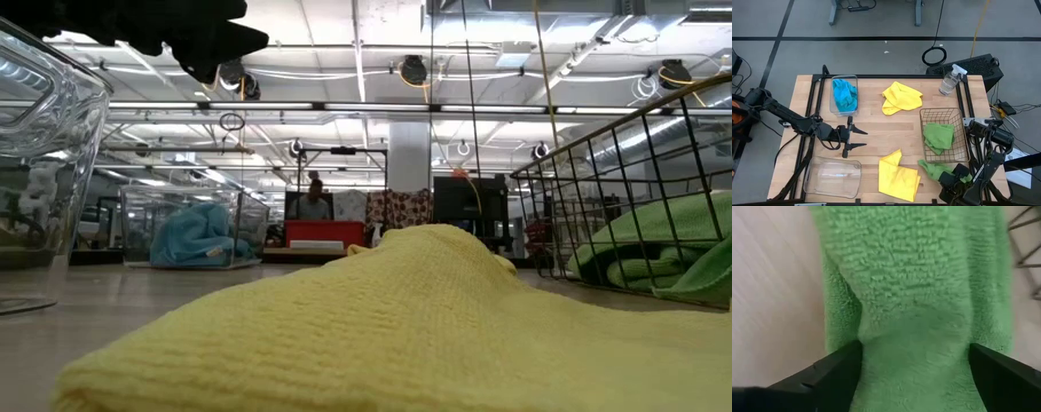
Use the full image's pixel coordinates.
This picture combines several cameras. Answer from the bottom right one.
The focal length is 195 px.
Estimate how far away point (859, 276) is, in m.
0.084
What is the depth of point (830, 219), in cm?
7.8
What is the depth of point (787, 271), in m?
0.104
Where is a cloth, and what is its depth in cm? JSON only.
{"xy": [915, 341], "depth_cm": 10.0}
